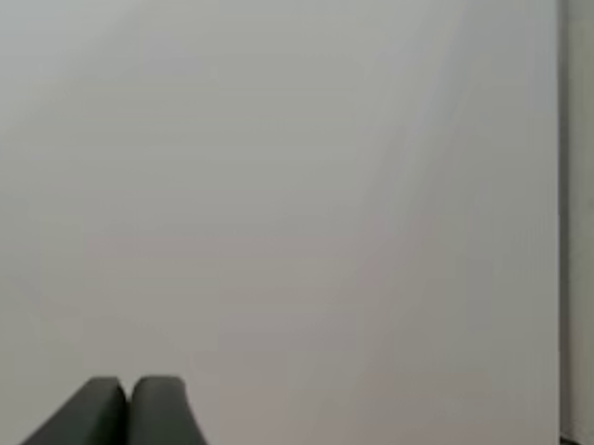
Q: Determine the distance from the surface at (429,24) to the surface at (384,243). [centimetres]
A: 14.6 cm.
Q: From the camera's viewpoint, is the surface at (228,47) closer in than the surface at (554,101)? True or false?
A: True.
Q: From the camera's point of view, is the surface at (56,141) or the surface at (499,201) farther away?
A: The surface at (499,201).
Q: Guess how far the surface at (207,145) is from the lens. [centimetres]
A: 50.7 cm.
Q: Give the depth of the surface at (429,24) relative to the camera. [centimetres]
A: 53.0 cm.
